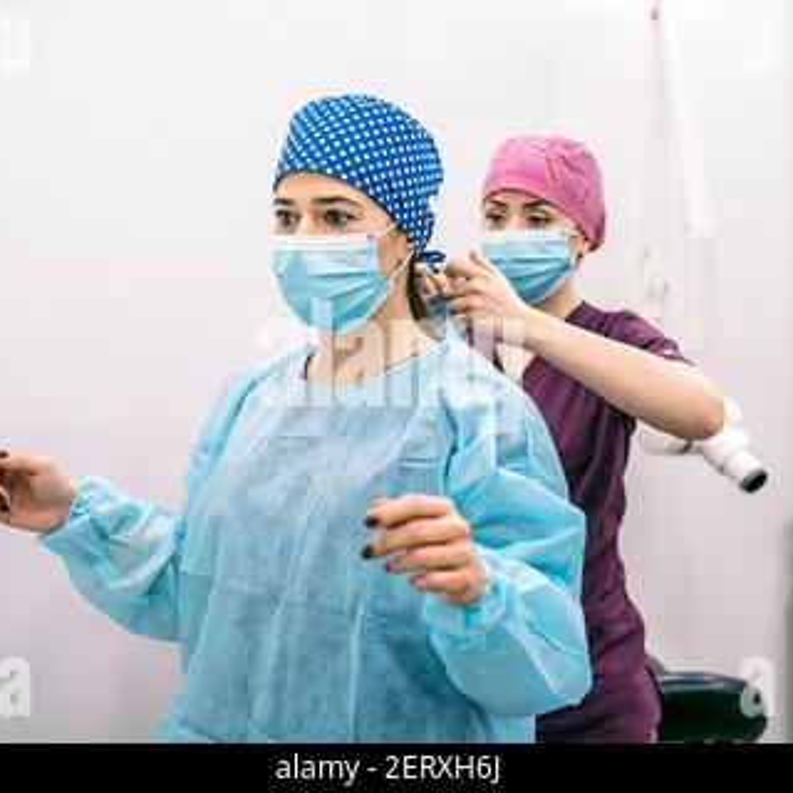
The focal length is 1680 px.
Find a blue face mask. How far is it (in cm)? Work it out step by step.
Pixel: (333, 276)
Edges: (273, 266), (392, 288)
Size in the image = √((392 − 273)² + (288 − 266)²) = 121 px
Physical size ≈ 13.2 cm
Depth = focal length × physical size ÷ size in the image = 1680 × 13.2 ÷ 121 = 183.3 cm
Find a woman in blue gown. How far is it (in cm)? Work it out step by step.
Pixel: (343, 494)
Edges: (338, 737), (353, 97)
Size in the image = √((353 − 338)² + (737 − 97)²) = 640 px
Physical size ≈ 68.4 cm
Depth = focal length × physical size ÷ size in the image = 1680 × 68.4 ÷ 640 = 179.6 cm
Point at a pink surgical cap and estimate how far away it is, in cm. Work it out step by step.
Pixel: (553, 179)
Edges: (499, 147), (605, 214)
Size in the image = √((605 − 499)² + (214 − 147)²) = 125 px
Physical size ≈ 16.2 cm
Depth = focal length × physical size ÷ size in the image = 1680 × 16.2 ÷ 125 = 217.7 cm
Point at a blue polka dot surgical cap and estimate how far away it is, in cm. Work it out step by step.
Pixel: (370, 157)
Edges: (298, 112), (434, 197)
Size in the image = √((434 − 298)² + (197 − 112)²) = 160 px
Physical size ≈ 17.2 cm
Depth = focal length × physical size ÷ size in the image = 1680 × 17.2 ÷ 160 = 180.6 cm
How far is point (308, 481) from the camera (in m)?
1.81
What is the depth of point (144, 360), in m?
2.36
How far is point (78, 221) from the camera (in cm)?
230.6
